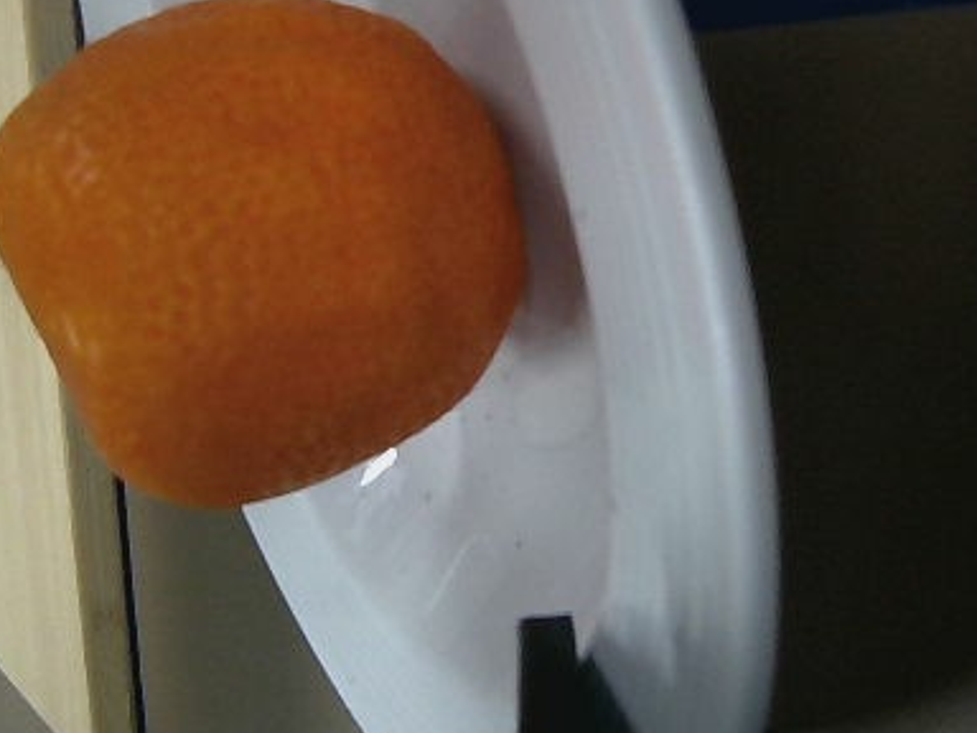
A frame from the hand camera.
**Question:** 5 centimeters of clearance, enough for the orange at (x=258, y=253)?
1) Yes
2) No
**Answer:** 2

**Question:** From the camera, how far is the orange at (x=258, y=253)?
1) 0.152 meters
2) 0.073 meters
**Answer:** 1

